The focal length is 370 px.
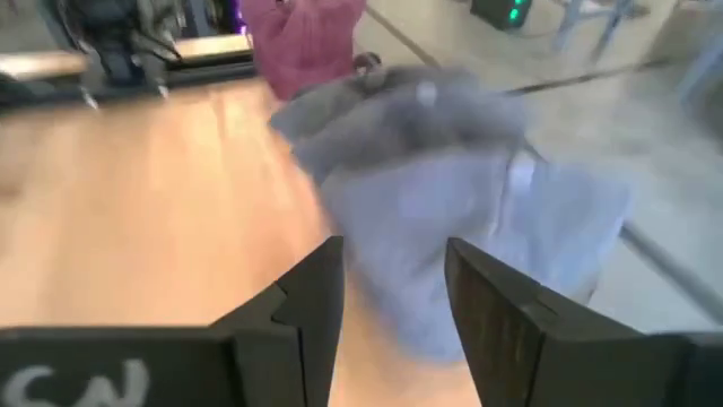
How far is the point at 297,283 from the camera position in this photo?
0.075 m

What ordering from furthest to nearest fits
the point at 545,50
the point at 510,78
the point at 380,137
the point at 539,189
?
the point at 545,50 > the point at 510,78 > the point at 380,137 > the point at 539,189

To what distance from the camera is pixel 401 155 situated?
23.3 cm

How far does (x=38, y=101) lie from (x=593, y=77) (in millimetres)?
3034

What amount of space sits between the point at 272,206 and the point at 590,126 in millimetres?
2285

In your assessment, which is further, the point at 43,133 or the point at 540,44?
the point at 540,44

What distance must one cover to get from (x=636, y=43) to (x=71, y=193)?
388.5cm

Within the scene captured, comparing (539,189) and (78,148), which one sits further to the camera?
(78,148)

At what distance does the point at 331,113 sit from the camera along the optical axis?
0.301 m

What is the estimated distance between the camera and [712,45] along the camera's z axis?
230.2cm

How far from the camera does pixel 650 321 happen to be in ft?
4.468

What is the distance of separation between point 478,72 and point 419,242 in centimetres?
261.1

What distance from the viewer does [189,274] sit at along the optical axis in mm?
383

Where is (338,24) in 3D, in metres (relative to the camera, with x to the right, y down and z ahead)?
(-0.031, -0.256, 0.527)

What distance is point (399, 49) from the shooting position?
8.899 ft

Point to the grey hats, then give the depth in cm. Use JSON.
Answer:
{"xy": [440, 193], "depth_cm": 20.4}

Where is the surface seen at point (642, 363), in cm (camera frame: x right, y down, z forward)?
(3.2, 1.9, 4.2)

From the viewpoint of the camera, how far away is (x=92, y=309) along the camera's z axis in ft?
1.150
